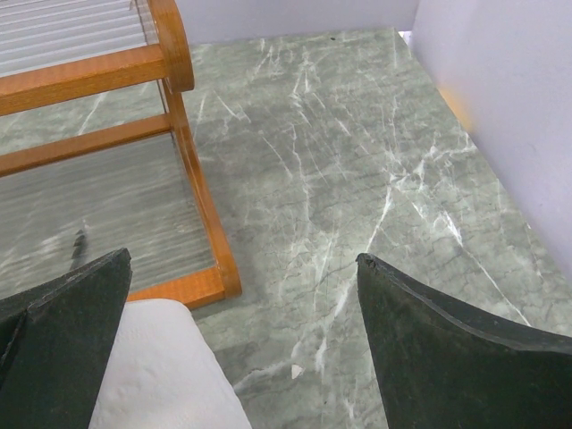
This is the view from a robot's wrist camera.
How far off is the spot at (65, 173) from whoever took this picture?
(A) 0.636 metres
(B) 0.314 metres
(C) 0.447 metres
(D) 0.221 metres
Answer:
B
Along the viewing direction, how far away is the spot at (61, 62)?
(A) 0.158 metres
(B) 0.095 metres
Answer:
A
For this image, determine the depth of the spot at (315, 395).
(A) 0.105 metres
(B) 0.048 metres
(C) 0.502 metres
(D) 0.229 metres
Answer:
D
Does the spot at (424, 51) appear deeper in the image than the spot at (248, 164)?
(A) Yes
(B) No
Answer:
A
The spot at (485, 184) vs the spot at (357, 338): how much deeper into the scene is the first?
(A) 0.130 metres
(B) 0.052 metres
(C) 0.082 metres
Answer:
C
